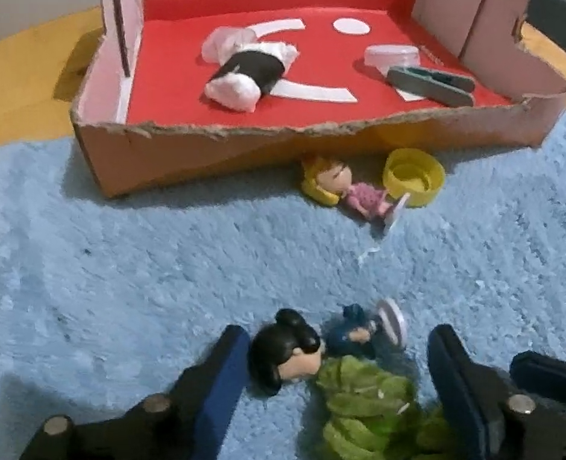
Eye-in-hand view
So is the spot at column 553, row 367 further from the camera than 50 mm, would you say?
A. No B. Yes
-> B. Yes
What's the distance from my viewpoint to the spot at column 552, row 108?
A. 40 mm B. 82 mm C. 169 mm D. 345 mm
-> C. 169 mm
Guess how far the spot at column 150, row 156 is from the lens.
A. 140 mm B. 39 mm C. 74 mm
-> A. 140 mm
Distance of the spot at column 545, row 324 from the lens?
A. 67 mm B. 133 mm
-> B. 133 mm
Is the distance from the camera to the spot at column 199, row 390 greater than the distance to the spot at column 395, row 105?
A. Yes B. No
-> B. No
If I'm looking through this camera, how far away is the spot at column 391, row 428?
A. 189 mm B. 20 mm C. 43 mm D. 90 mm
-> D. 90 mm
